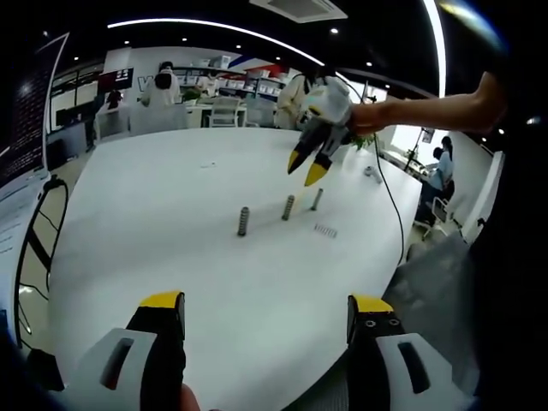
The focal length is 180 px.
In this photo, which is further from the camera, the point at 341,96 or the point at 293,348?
the point at 341,96

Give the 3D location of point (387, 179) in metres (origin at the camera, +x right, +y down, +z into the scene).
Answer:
(0.736, -0.210, 0.943)

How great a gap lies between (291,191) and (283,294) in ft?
1.056

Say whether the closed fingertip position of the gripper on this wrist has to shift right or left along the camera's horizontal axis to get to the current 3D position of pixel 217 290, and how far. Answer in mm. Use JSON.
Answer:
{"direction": "left", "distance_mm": 76}

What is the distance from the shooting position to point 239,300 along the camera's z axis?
0.725 feet

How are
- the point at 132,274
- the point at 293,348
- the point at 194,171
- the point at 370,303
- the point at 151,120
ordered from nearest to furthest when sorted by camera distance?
the point at 370,303 → the point at 293,348 → the point at 132,274 → the point at 194,171 → the point at 151,120

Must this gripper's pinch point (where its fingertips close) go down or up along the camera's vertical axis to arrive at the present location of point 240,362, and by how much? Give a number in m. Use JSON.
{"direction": "down", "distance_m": 0.111}

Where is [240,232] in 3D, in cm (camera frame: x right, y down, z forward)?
(-5.2, 3.5, 31.8)

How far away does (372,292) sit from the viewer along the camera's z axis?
0.264 metres

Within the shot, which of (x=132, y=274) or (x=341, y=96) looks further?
(x=341, y=96)

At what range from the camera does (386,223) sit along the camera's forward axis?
475 mm

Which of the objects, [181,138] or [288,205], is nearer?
[288,205]

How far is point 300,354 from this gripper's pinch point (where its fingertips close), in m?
0.132

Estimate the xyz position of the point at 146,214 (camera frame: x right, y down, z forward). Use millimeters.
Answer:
(-251, 3, 310)

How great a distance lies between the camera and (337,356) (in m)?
0.169

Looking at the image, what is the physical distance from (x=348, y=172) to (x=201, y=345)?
0.872 metres

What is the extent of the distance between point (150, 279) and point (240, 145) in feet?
2.360

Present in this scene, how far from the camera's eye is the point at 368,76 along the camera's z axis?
3.743 metres

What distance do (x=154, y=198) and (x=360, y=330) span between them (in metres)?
0.435

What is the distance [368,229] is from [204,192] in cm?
43.2

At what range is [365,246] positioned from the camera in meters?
0.368

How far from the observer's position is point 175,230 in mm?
297

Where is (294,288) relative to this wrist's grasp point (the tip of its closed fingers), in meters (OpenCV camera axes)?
(0.033, 0.055, 0.138)

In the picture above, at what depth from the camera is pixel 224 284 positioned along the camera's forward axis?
0.237 meters

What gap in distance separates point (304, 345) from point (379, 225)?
1.358 feet

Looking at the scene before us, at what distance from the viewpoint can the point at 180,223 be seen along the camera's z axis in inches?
12.34

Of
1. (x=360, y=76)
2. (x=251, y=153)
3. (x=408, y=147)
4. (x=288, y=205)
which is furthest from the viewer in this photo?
(x=360, y=76)
